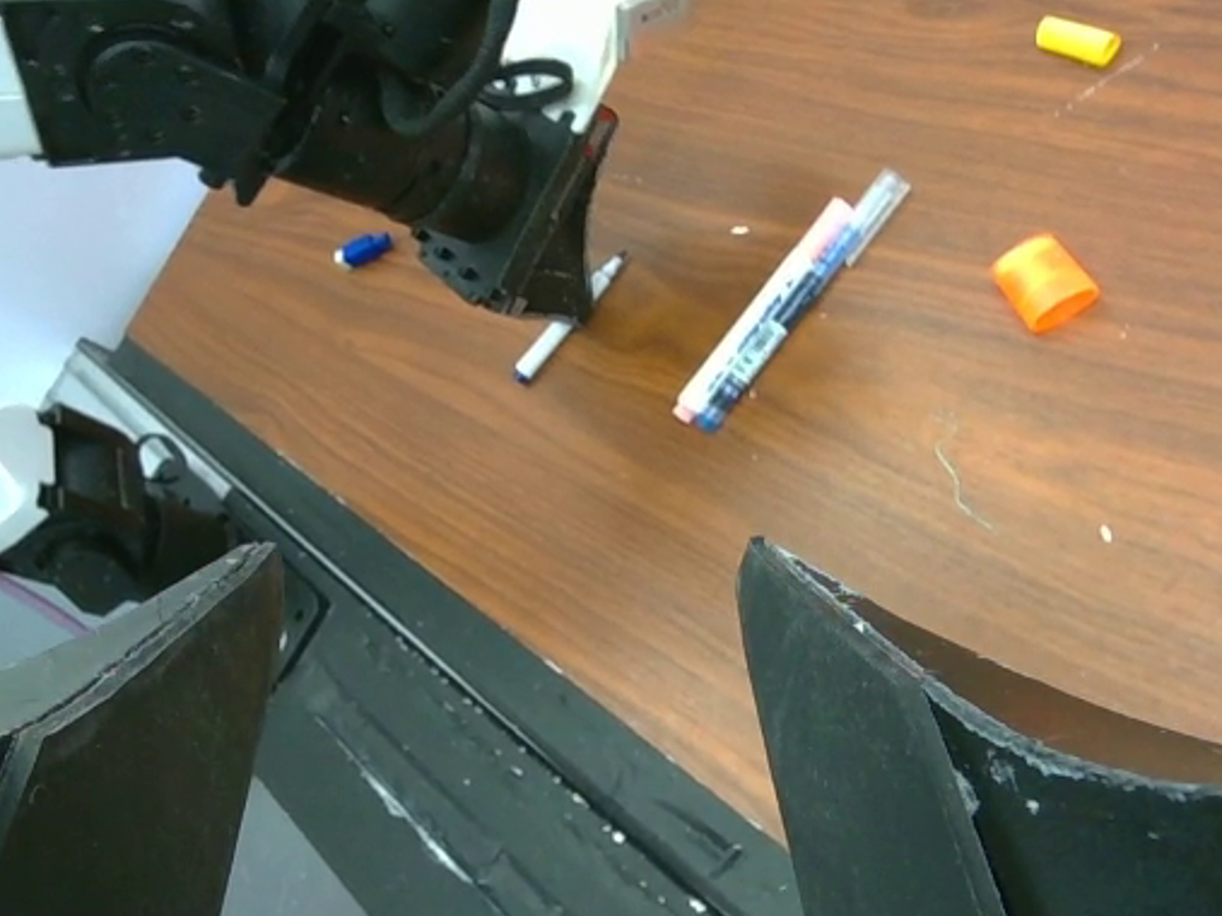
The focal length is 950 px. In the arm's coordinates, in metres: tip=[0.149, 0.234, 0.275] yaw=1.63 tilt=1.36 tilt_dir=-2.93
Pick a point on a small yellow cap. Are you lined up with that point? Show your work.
Small yellow cap: pixel (1061, 37)
Where the gripper would land, going straight down: (905, 751)
Offset right in the picture ≈ 0.114 m
Offset up in the picture ≈ 0.281 m
Picture right, in the arm's axes = (cos(yaw), sin(yaw)) = (cos(1.63), sin(1.63)) = (-0.059, 0.998)
Picture up, in the arm's axes = (-sin(yaw), cos(yaw)) = (-0.998, -0.059)
Move = offset right × picture right + offset up × picture up = 0.114 × (-0.059, 0.998) + 0.281 × (-0.998, -0.059) = (-0.287, 0.097) m
Goal = tip + move = (0.149, 0.234) + (-0.287, 0.097) = (-0.138, 0.331) m
Length of the move = √((-0.287)² + 0.097²) = 0.303 m
Lined up (within 0.02 m)? 0.303 ≥ 0.02, so no
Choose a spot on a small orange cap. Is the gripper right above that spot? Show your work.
Small orange cap: pixel (1040, 278)
Where the gripper would land, going straight down: (905, 751)
Offset right in the picture ≈ 0.082 m
Offset up in the picture ≈ 0.168 m
Picture right, in the arm's axes = (cos(yaw), sin(yaw)) = (cos(1.63), sin(1.63)) = (-0.059, 0.998)
Picture up, in the arm's axes = (-sin(yaw), cos(yaw)) = (-0.998, -0.059)
Move = offset right × picture right + offset up × picture up = 0.082 × (-0.059, 0.998) + 0.168 × (-0.998, -0.059) = (-0.173, 0.072) m
Goal = tip + move = (0.149, 0.234) + (-0.173, 0.072) = (-0.024, 0.306) m
Length of the move = √((-0.173)² + 0.072²) = 0.187 m
Lined up (within 0.02 m)? 0.187 ≥ 0.02, so no
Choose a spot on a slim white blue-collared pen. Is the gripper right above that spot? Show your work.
Slim white blue-collared pen: pixel (541, 350)
Where the gripper would land, going straight down: (905, 751)
Offset right in the picture ≈ -0.147 m
Offset up in the picture ≈ 0.211 m
Picture right, in the arm's axes = (cos(yaw), sin(yaw)) = (cos(1.63), sin(1.63)) = (-0.059, 0.998)
Picture up, in the arm's axes = (-sin(yaw), cos(yaw)) = (-0.998, -0.059)
Move = offset right × picture right + offset up × picture up = -0.147 × (-0.059, 0.998) + 0.211 × (-0.998, -0.059) = (-0.202, -0.159) m
Goal = tip + move = (0.149, 0.234) + (-0.202, -0.159) = (-0.053, 0.075) m
Length of the move = √((-0.202)² + (-0.159)²) = 0.257 m
Lined up (within 0.02 m)? 0.257 ≥ 0.02, so no
